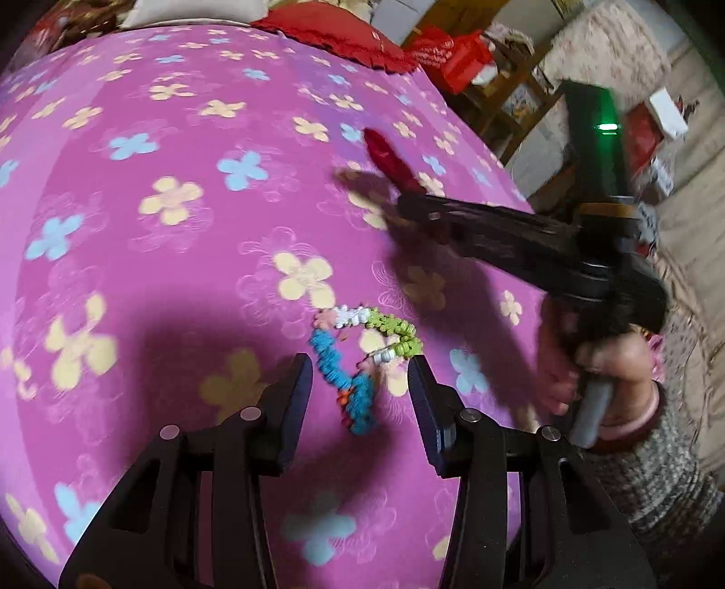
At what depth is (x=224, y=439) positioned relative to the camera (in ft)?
0.205

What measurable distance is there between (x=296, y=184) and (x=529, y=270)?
6.43 inches

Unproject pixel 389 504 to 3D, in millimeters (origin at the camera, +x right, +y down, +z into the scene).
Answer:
(17, 113, 119)

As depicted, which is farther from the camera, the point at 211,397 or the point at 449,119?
the point at 449,119

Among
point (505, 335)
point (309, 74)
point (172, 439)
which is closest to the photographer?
point (172, 439)

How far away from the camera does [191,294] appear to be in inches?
4.83

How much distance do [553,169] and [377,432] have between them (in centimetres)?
177.7

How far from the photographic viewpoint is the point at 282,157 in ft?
0.644

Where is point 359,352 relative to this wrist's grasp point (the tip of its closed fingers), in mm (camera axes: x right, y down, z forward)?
(1, -3, 24)

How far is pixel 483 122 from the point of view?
35.09 inches

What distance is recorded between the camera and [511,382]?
0.686 ft

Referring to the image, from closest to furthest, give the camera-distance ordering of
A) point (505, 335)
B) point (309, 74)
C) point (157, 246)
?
point (157, 246), point (505, 335), point (309, 74)

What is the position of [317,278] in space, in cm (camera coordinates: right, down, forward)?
(-2.4, -1.0, 16.3)

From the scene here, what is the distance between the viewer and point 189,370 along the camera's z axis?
0.353ft

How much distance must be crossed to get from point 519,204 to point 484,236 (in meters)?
0.446

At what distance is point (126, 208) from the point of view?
11.8cm

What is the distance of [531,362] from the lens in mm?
238

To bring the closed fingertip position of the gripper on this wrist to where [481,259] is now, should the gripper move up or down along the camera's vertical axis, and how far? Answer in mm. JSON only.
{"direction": "up", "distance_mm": 51}

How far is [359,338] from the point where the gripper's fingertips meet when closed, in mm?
31

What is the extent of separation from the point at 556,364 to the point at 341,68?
0.537 meters

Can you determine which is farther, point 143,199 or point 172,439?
point 143,199

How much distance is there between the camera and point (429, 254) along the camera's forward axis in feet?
0.740

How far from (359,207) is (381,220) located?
21 mm

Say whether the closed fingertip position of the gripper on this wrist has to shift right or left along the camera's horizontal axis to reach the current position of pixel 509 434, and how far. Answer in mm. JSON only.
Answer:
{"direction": "right", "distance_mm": 46}

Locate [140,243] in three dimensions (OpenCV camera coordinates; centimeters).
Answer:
(-12.0, -2.9, 11.7)

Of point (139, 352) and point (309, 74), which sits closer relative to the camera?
point (139, 352)

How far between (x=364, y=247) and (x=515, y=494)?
23.7 centimetres
